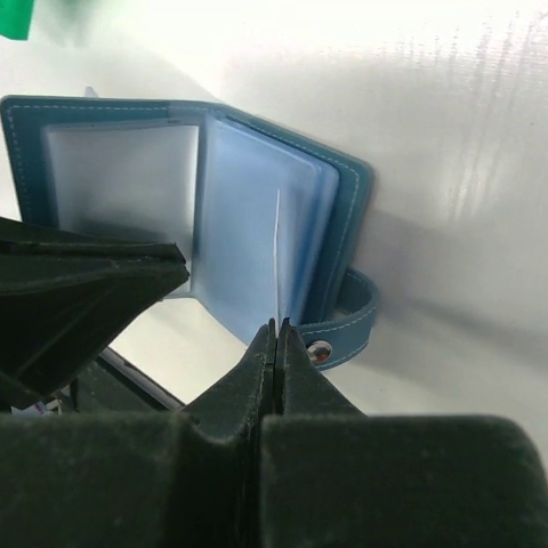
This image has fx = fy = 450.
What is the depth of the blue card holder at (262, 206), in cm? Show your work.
True size ≈ 14.5 cm
Edge pixels: (3, 123), (369, 280)
Size in the image = √((369 − 3)² + (280 − 123)²) = 398 px
Distance = focal length × true size / size in the image = 450 × 14.5 / 398 = 16.4 cm
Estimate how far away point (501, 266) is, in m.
0.139
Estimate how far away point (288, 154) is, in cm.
16.4
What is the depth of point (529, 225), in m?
0.130
